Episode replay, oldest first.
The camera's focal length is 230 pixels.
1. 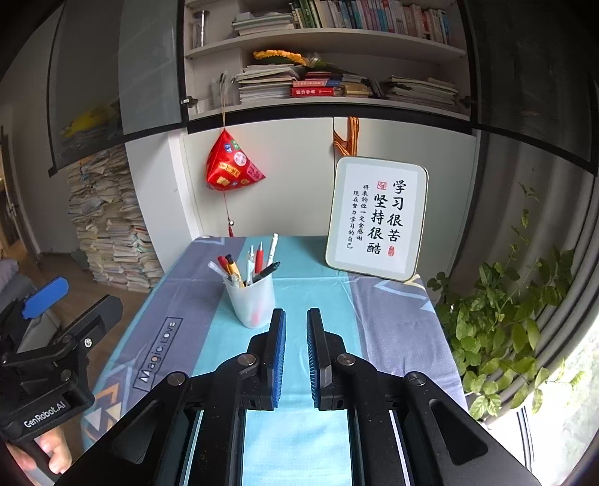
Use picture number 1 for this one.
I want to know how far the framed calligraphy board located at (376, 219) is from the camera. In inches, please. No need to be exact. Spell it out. seventeen inches
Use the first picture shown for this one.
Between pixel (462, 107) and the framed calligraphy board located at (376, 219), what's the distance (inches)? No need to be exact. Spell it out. twenty-six inches
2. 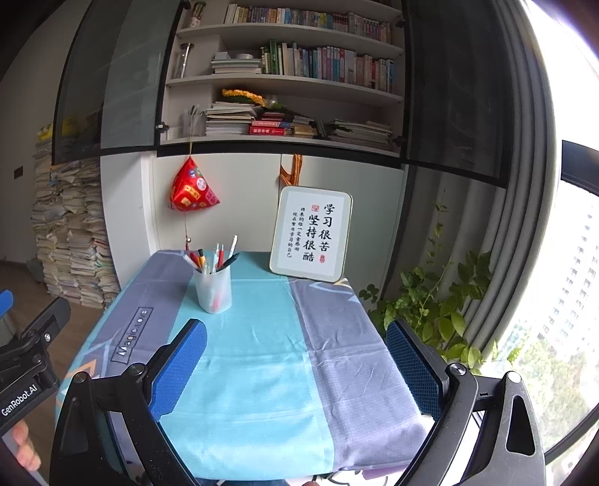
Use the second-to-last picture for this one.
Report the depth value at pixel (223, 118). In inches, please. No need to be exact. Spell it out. twenty-five inches
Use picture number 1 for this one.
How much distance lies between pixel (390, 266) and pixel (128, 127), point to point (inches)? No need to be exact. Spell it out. twenty-nine inches
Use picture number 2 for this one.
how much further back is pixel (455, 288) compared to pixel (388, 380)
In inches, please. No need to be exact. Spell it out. eleven inches
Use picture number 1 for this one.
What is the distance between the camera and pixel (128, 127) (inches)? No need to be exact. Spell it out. seventeen inches
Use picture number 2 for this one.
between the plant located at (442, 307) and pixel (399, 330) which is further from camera the plant located at (442, 307)
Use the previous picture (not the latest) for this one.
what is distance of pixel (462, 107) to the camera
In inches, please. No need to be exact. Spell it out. twenty-two inches
